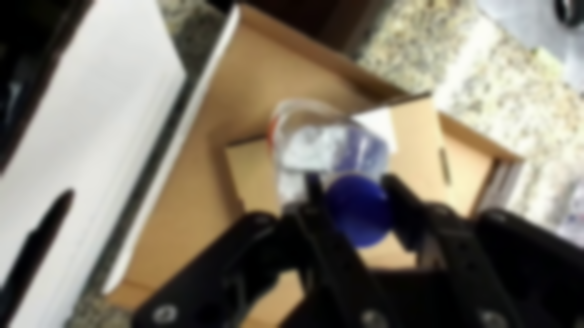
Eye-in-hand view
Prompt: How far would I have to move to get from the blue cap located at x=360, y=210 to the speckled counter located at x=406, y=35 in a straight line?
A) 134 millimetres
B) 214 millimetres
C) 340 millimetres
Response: C)

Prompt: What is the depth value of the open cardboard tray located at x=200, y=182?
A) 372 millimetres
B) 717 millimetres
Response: A)

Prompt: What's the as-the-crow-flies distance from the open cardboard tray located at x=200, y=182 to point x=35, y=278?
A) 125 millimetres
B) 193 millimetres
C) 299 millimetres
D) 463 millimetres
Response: B)

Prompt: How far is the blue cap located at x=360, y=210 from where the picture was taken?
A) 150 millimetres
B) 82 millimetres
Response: A)

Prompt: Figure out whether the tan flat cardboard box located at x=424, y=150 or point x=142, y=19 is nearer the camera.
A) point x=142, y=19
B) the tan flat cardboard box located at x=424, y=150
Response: A)

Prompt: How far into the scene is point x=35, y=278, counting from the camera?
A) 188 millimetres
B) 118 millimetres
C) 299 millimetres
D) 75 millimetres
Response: A)

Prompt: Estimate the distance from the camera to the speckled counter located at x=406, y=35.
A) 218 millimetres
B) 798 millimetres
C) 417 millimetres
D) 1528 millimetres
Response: C)

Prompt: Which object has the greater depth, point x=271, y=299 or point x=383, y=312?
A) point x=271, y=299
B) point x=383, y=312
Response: A)

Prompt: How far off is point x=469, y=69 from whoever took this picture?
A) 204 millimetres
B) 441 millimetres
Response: B)

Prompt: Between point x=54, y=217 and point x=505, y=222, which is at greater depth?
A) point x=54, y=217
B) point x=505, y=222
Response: A)

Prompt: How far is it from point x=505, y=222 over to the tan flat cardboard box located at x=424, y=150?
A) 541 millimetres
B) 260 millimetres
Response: B)

